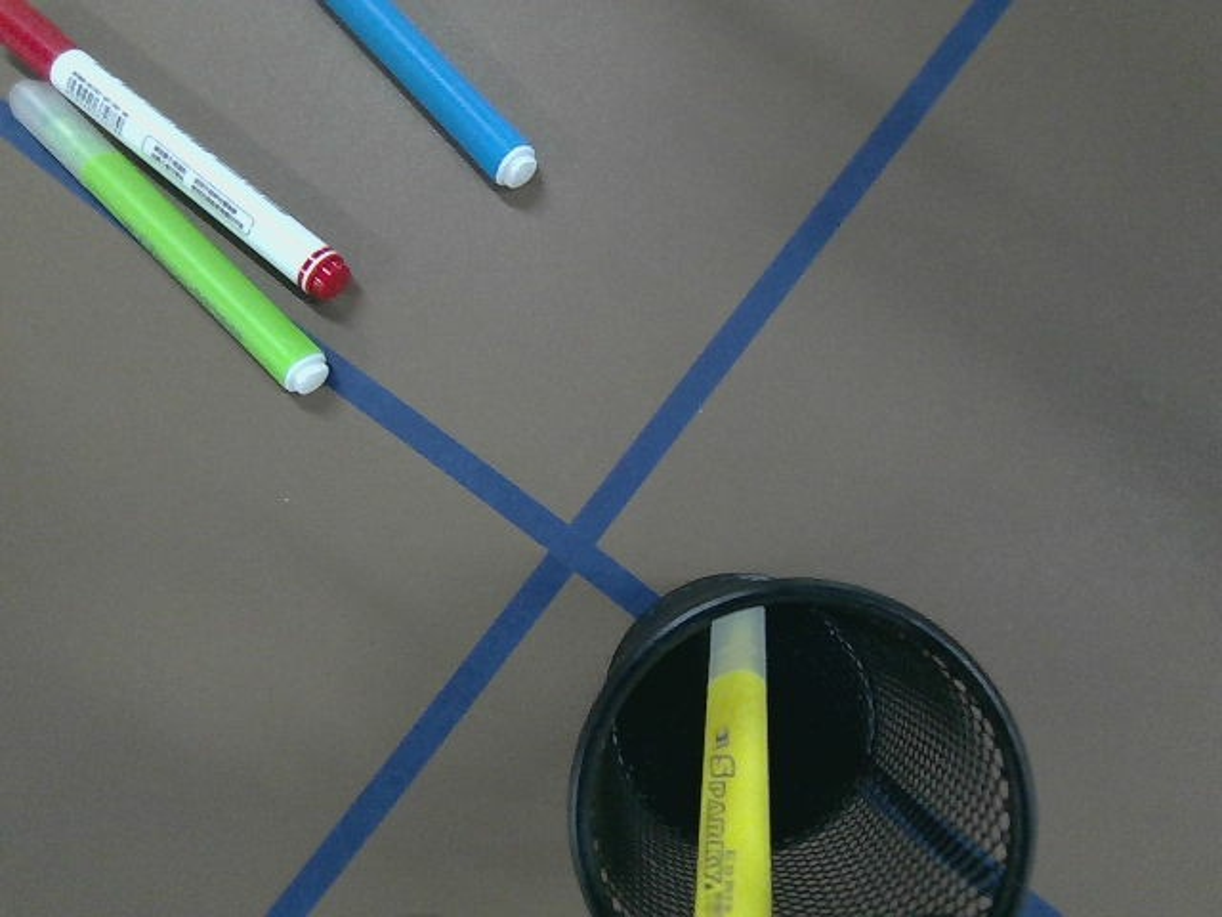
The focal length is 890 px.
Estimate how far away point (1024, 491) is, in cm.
26.9
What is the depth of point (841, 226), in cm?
27.7
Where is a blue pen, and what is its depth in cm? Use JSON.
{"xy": [499, 148], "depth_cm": 27.0}
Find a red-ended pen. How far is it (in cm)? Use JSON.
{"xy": [35, 39], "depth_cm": 27.9}
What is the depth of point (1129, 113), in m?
0.278
